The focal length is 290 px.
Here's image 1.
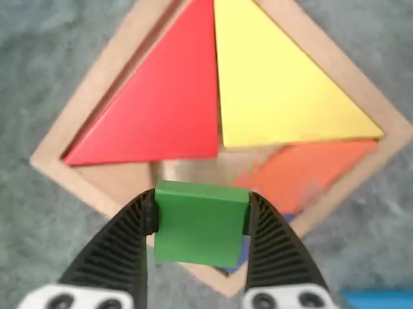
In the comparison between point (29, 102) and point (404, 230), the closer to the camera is point (29, 102).
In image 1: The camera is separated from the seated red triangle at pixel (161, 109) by 12 cm.
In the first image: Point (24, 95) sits 13 cm from the camera.
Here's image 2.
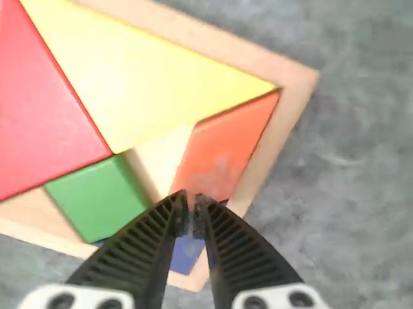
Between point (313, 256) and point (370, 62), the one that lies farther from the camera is point (313, 256).
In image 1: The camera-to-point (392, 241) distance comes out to 16 cm.
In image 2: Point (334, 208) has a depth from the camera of 14 cm.
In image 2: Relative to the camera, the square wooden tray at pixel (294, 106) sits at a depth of 11 cm.
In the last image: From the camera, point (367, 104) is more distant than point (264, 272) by 3 cm.
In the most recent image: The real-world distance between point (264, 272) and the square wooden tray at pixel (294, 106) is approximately 6 cm.
